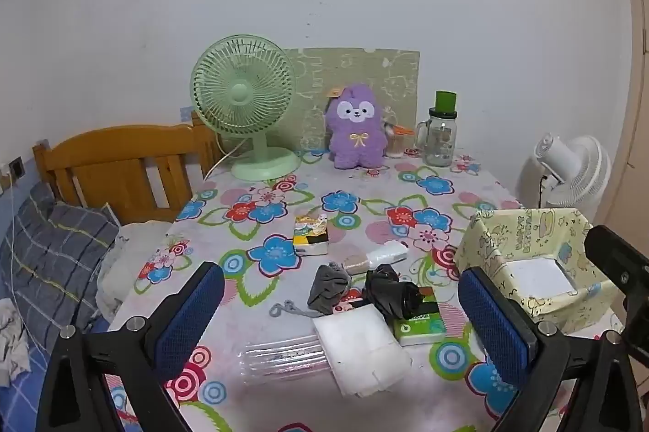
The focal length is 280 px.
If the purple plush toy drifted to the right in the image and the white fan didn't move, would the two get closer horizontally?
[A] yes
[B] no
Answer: [A]
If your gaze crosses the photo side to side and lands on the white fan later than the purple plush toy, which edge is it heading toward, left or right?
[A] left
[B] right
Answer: [B]
